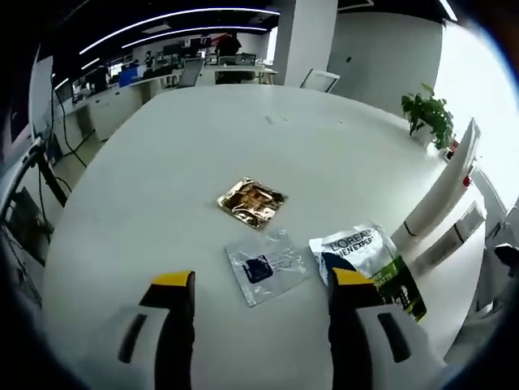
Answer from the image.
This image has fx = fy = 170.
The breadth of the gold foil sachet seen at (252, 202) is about seven centimetres.
